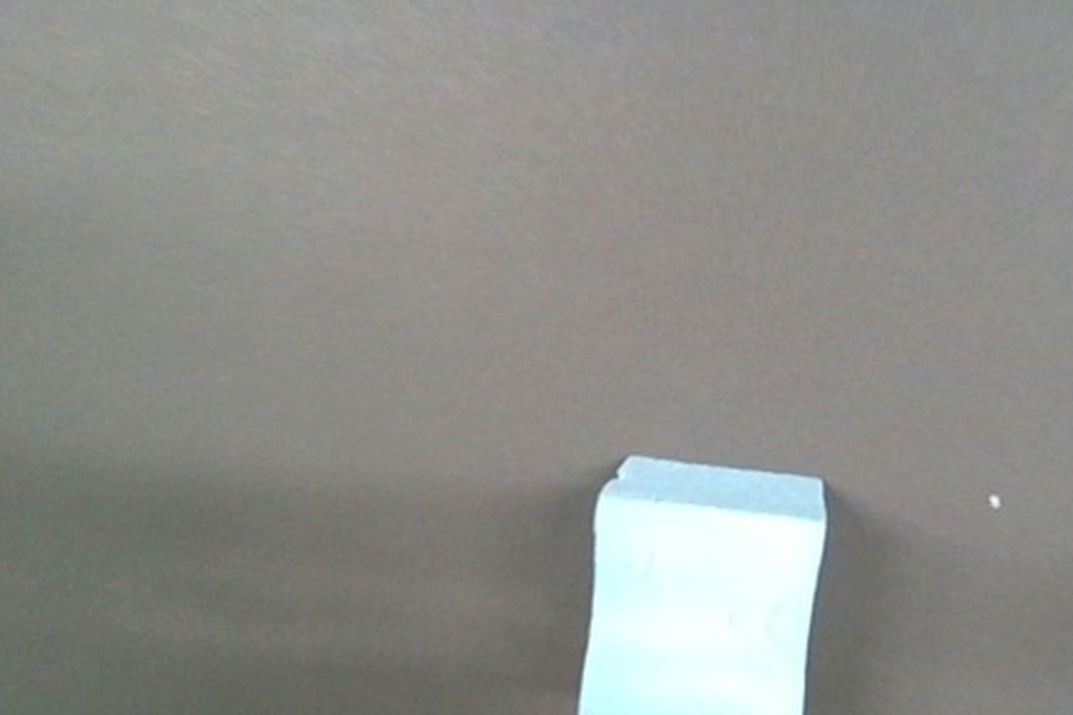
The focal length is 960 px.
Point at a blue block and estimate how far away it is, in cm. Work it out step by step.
Location: (699, 631)
Opposite edges: (592, 592), (811, 619)
Span in the image = sqrt((811 - 592)**2 + (619 - 592)**2) = 221 px
Physical span ~ 5.6 cm
Depth = focal length * physical span / span in the image = 960 * 5.6 / 221 = 24.3 cm
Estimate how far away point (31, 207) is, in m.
0.299
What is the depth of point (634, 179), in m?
0.279
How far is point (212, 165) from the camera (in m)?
0.291
